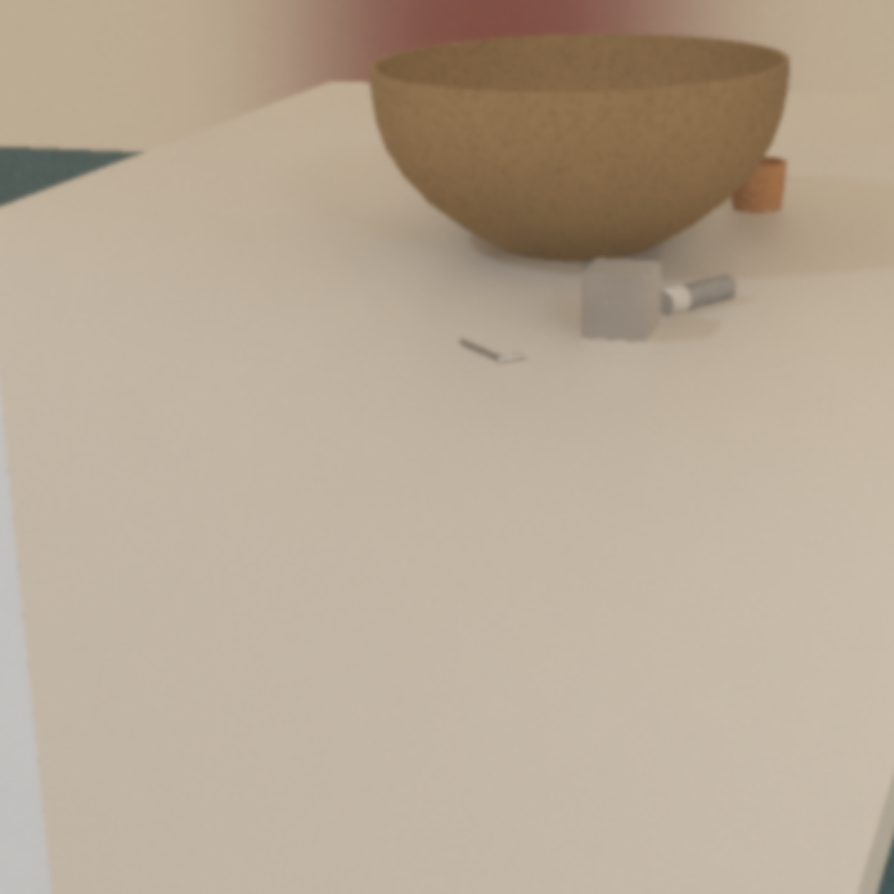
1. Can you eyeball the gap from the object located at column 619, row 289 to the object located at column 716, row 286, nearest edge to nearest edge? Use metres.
0.015 metres
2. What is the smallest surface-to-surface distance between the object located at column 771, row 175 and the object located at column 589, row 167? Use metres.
0.032 metres
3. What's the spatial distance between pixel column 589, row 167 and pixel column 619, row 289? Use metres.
0.112 metres
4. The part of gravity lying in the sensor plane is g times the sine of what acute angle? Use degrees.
71°
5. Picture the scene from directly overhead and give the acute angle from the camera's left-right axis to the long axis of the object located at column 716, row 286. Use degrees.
40°
